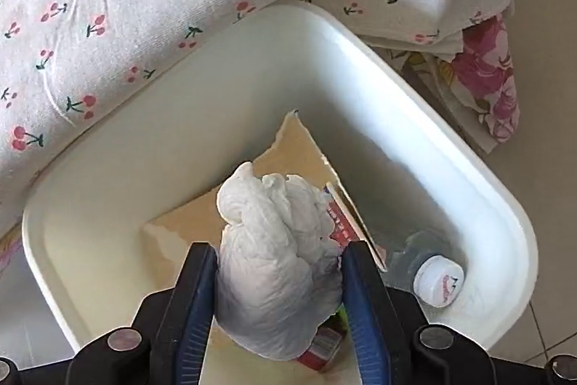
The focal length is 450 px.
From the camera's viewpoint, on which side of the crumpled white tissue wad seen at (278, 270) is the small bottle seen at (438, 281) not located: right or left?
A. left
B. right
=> A
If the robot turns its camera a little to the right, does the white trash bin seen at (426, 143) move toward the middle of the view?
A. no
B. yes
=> B
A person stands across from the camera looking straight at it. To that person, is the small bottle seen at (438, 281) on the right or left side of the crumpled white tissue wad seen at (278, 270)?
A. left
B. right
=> A
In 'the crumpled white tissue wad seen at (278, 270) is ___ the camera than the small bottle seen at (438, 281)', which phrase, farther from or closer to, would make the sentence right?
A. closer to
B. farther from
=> A
